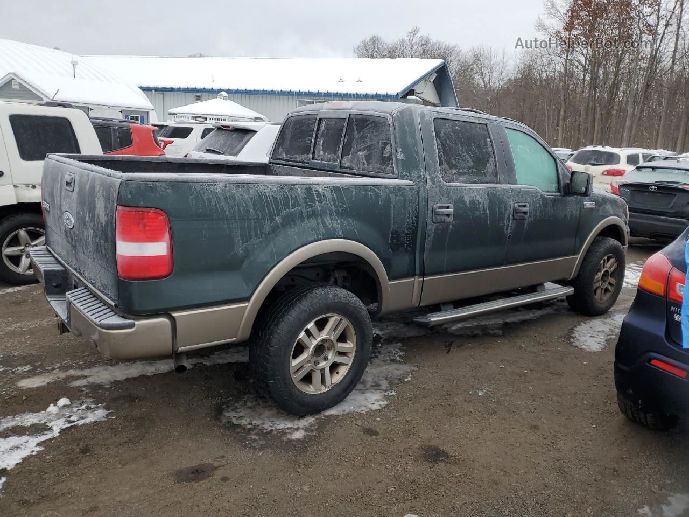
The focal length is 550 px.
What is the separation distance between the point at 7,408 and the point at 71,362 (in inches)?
28.6

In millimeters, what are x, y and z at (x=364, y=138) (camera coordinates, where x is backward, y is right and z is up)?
(-4129, 151, 902)

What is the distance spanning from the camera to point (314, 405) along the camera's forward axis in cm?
344

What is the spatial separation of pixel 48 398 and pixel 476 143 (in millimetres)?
3584

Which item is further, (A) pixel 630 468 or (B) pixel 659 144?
(B) pixel 659 144

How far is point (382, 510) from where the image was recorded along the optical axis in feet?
8.79

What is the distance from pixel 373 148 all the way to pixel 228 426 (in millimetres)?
2162

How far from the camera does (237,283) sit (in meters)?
3.02

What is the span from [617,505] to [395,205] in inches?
83.3

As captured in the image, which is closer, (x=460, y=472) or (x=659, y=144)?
(x=460, y=472)

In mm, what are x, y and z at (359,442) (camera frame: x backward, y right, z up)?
(-3258, 88, -1088)

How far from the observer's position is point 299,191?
320 centimetres

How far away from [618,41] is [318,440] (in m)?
38.4

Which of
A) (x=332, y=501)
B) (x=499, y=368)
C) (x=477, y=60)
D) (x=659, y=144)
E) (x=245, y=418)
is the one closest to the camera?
(x=332, y=501)

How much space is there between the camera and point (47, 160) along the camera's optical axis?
393 cm

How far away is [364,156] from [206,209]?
161 cm

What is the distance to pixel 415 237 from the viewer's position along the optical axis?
12.6ft

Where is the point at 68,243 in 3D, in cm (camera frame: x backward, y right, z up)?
(-343, -172, 9)

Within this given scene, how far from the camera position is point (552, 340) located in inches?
201

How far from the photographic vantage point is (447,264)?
4109mm

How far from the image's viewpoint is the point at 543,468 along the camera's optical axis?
309 centimetres

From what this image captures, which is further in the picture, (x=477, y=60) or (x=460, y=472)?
(x=477, y=60)

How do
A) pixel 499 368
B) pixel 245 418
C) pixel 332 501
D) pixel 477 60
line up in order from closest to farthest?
pixel 332 501
pixel 245 418
pixel 499 368
pixel 477 60
